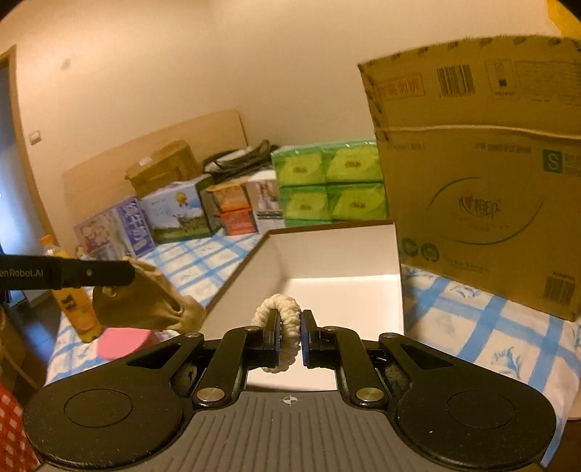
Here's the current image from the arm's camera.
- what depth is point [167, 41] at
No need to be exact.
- 137 centimeters
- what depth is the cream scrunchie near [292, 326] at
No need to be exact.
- 12 centimeters
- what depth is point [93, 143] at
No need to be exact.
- 132 centimeters
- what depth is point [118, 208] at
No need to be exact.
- 86 centimeters
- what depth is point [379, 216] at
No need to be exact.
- 53 centimeters
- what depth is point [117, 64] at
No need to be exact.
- 124 centimeters
